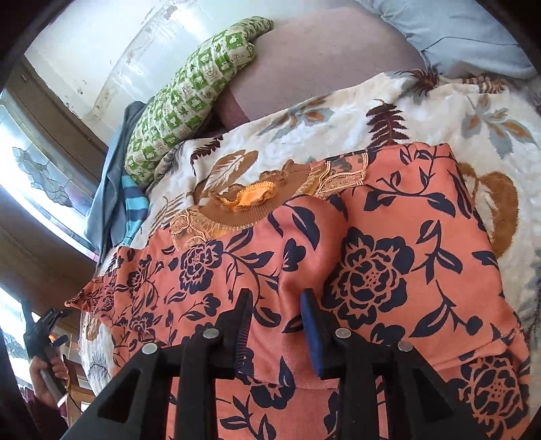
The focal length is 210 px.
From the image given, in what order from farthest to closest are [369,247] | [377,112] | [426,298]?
[377,112] → [369,247] → [426,298]

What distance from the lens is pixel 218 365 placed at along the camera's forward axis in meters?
0.065

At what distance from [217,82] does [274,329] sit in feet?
1.621

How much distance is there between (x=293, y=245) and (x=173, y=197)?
14.99 inches

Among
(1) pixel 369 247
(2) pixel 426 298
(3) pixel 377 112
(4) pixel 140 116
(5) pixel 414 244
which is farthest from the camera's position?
(4) pixel 140 116

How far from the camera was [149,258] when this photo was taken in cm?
30.7

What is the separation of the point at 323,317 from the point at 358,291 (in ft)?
0.200

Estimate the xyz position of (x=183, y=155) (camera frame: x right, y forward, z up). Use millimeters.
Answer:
(-229, 457, 209)

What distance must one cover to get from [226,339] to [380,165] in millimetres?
198

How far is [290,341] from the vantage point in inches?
4.88

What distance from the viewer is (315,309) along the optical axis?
0.099 meters

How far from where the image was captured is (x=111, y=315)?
0.270 meters

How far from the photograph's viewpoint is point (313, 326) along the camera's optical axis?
87mm

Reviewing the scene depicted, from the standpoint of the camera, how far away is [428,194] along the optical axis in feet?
0.436

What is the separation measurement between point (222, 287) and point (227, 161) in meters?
0.285

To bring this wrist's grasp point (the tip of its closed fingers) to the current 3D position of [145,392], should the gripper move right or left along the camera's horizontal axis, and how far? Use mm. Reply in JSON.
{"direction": "left", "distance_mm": 42}

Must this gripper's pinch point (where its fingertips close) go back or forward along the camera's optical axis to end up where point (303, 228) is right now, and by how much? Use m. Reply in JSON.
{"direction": "forward", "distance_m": 0.028}

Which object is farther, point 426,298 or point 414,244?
point 414,244

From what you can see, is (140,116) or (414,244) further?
(140,116)

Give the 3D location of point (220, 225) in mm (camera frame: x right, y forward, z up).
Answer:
(-67, 254, 17)

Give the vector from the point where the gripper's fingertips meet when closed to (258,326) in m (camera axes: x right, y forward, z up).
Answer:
(-0.012, 0.013, -0.027)

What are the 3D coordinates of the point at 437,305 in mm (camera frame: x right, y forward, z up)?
(108, 102, -44)

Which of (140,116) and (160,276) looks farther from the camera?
(140,116)

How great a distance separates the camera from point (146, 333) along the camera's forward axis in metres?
0.220

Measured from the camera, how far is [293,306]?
13.5 cm

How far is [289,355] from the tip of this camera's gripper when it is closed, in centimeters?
4.1

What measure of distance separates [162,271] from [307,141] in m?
0.286
